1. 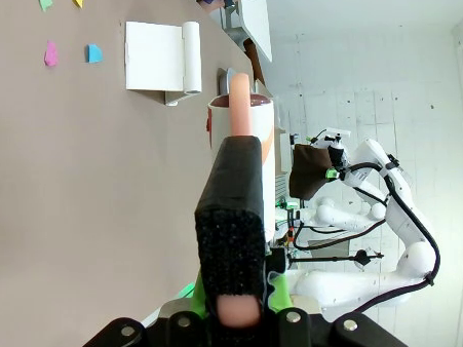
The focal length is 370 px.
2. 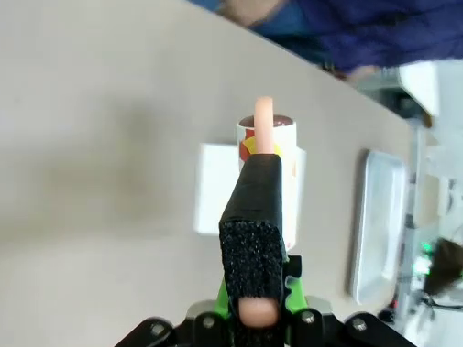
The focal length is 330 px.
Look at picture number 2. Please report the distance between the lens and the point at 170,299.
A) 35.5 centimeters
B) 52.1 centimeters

A)

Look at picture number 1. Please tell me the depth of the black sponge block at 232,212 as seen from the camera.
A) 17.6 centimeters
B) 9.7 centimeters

B)

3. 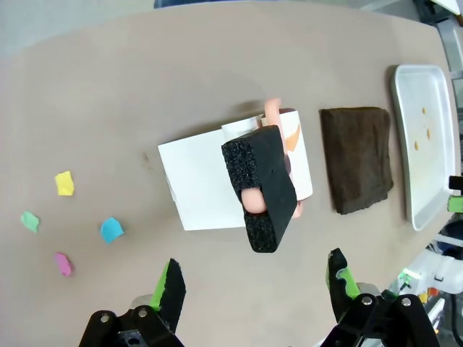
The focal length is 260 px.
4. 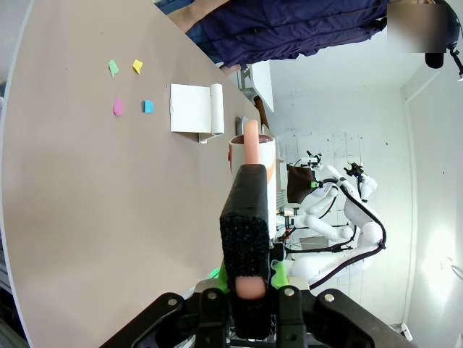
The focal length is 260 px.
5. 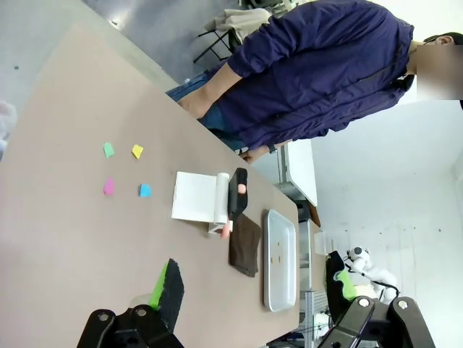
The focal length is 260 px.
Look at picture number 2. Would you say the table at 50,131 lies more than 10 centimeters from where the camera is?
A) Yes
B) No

A)

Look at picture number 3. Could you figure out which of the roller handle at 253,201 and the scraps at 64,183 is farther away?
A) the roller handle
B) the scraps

B)

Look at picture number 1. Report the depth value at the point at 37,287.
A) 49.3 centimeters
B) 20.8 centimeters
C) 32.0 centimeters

C)

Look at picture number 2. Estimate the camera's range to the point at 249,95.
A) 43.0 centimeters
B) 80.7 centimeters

A)

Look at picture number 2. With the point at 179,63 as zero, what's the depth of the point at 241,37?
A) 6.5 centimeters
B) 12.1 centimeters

A)

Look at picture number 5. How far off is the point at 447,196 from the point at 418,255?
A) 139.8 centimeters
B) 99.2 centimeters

B)

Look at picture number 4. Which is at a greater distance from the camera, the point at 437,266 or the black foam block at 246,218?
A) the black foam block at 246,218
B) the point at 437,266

B)

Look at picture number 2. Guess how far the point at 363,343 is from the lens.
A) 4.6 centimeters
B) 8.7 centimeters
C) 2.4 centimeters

B)

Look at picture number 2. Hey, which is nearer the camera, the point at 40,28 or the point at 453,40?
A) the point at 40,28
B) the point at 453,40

A)

